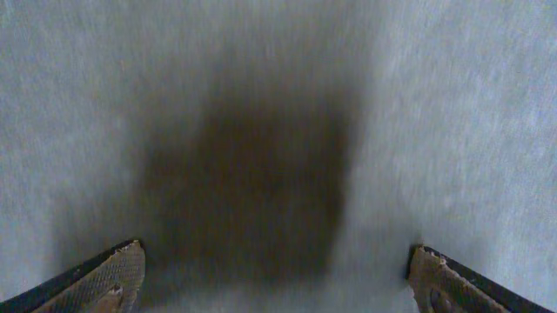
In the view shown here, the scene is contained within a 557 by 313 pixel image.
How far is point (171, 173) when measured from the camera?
0.095 m

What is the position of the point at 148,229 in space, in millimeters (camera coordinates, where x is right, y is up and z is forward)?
(-46, -25, 98)

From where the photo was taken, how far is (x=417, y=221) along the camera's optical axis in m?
0.096

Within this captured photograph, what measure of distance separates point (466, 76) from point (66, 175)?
13.5 cm

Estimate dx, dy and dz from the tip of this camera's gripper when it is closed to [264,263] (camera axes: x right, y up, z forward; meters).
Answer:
(-0.005, -0.004, 0.004)

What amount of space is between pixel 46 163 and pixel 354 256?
0.362 feet

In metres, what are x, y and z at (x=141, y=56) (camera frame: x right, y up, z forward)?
(-0.043, 0.032, 0.088)

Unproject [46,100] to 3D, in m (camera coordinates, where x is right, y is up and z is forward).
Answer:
(-0.076, 0.018, 0.091)

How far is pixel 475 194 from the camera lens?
3.68 inches

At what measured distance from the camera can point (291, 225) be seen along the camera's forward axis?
0.097 metres

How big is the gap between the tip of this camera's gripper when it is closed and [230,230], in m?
0.018

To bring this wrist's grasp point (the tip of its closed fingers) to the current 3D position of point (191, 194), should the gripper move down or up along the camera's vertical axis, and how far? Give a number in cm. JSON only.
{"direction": "up", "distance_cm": 2.1}

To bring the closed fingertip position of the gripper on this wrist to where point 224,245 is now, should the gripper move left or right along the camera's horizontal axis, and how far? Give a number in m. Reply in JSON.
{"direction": "left", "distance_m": 0.018}

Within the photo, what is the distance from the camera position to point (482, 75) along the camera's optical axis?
0.285 ft

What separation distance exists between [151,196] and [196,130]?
0.028 m

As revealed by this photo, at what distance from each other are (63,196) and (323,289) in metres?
0.097

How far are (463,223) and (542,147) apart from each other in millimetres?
35

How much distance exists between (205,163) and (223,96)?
22 millimetres

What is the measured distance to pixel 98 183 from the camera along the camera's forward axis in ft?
0.314

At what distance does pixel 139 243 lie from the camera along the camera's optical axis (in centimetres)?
9.5

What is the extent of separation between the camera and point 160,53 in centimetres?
8.8

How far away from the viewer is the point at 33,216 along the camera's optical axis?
0.099m
